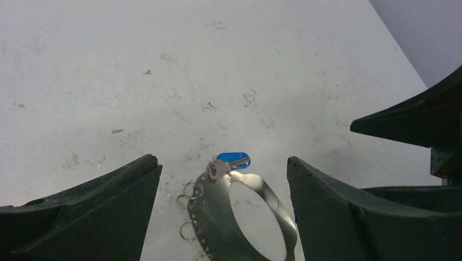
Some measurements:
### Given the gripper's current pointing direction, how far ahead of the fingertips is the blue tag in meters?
About 0.091 m.

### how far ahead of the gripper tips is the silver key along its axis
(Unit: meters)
About 0.075 m.

